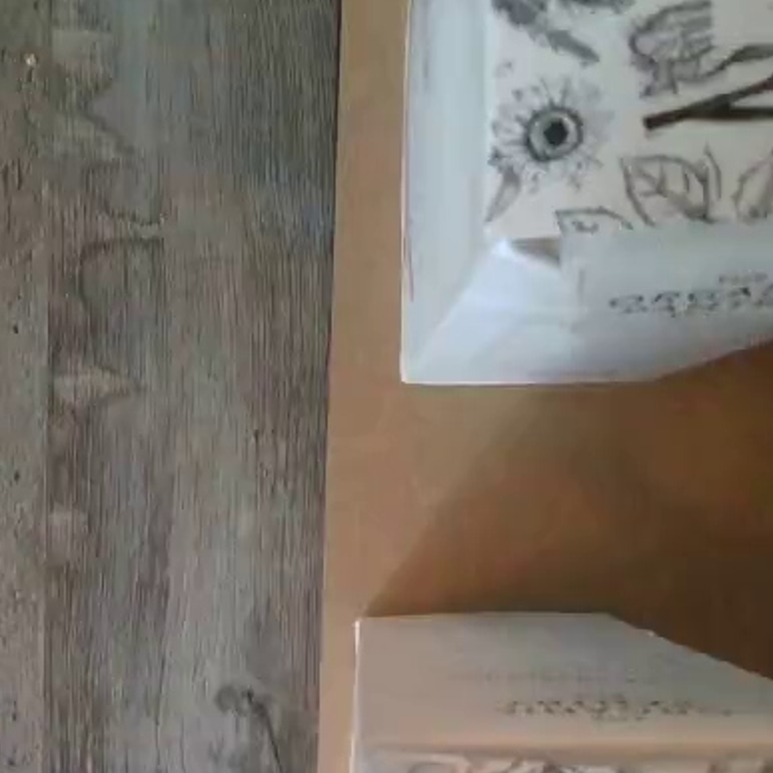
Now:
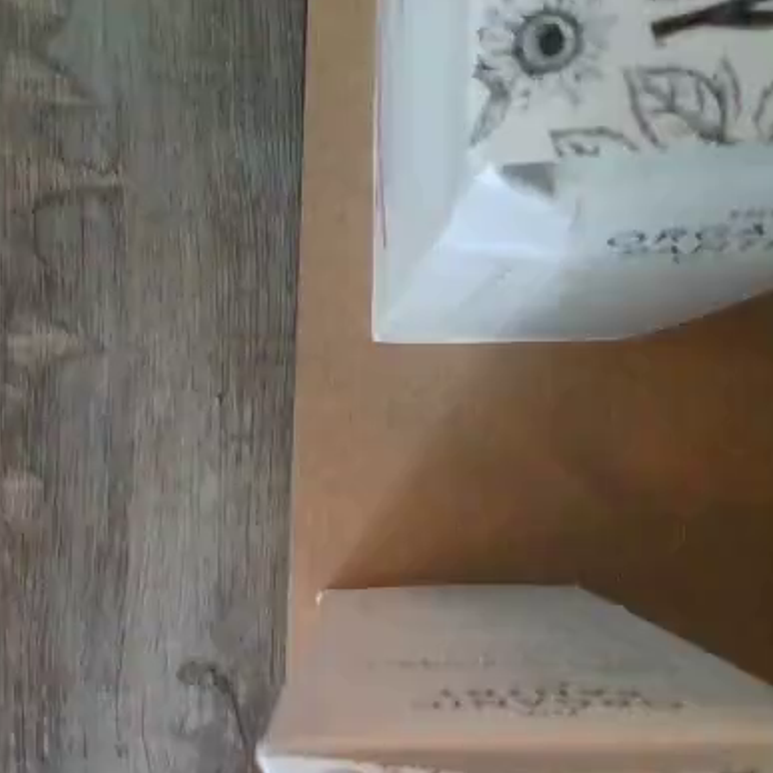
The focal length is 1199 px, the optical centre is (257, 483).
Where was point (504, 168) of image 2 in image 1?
[515, 242]
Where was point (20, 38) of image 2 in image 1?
[69, 99]
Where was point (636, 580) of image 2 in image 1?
[654, 609]
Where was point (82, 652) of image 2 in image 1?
[124, 678]
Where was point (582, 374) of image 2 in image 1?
[601, 413]
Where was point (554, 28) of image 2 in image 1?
[558, 123]
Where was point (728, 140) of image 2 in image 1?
[710, 219]
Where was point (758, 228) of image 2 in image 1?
[744, 291]
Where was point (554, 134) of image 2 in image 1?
[559, 213]
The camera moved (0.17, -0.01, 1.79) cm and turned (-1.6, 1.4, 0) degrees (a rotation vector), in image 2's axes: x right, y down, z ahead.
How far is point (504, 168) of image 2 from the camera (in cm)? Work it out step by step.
Same point in image 1: (515, 242)
Lens distortion: small
Corrected for the turn = (515, 242) rotated by (1.6, -1.4, 0) degrees = (486, 208)
Disparity in y = 208 - 168 = 40 px
Pixels from centre = 208 - 483 = -275 px
Depth = (focal length * move down - pixels from centre * move ahead) / disparity = (1199 * (-0.01) - (-275) * 1.79) / 40 = (-11.99 - (-492.25)) / 40 = 480.26 / 40 = 12.0 cm
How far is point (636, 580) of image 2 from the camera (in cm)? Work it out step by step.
Same point in image 1: (654, 609)
Lens distortion: small
Corrected for the turn = (654, 609) rotated by (1.6, -1.4, 0) degrees = (621, 574)
Disparity in x = 621 - 636 = -15 px
Pixels from centre = 621 - 257 = 364 px
Depth = (focal length * move right - pixels from centre * move ahead) / disparity = (1199 * 0.17 - 364 * 1.79) / (-15) = (203.83 - 651.56) / (-15) = -447.73 / (-15) = 29.8 cm
